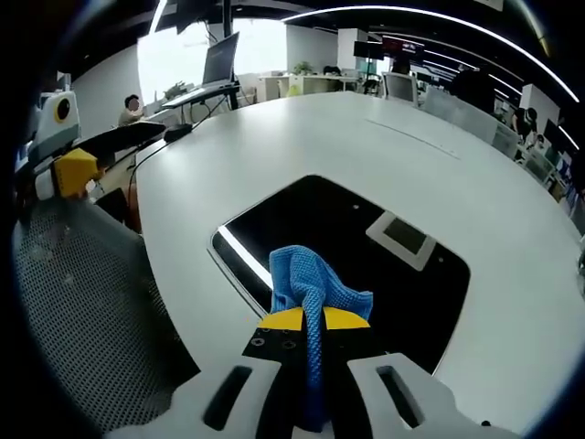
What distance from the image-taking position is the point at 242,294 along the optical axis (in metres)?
0.137

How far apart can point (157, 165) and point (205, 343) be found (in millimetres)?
394

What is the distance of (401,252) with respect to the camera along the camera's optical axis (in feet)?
0.521

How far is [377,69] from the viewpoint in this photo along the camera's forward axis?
2.858 metres

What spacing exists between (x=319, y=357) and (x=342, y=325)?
1.9cm

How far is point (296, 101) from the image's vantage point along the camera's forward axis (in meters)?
0.671

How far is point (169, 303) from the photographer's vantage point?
0.422 ft

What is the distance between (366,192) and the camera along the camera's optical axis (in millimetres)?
229

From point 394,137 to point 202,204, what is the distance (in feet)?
1.361

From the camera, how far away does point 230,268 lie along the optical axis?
152mm

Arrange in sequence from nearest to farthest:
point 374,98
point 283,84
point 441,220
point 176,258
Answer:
point 176,258 → point 441,220 → point 374,98 → point 283,84

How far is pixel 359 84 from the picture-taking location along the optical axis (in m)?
3.375

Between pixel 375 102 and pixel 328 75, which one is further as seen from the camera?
pixel 328 75

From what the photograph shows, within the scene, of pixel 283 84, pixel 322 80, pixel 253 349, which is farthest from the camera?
pixel 283 84

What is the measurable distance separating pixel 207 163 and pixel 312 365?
334mm

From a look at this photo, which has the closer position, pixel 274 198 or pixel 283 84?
pixel 274 198

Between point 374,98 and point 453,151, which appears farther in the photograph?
point 374,98

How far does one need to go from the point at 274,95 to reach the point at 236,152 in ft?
14.980

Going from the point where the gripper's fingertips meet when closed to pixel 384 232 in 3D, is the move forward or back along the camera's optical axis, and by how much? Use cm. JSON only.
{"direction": "forward", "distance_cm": 4.9}

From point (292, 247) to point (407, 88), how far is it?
210.7 centimetres

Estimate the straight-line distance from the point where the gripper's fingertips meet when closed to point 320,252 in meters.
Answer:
0.046

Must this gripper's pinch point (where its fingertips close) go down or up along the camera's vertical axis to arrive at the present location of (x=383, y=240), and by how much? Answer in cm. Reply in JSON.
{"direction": "up", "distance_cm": 3.9}

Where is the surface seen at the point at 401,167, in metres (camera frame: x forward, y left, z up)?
(0.279, -0.158, 0.090)

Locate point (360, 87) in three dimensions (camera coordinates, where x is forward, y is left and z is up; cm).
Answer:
(341.2, -123.6, 301.9)

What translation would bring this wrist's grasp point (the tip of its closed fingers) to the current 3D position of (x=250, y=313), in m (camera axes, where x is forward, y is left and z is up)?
(0.001, 0.052, -0.012)

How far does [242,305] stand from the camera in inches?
5.24

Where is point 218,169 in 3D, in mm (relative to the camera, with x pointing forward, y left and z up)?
(278, 139, 85)
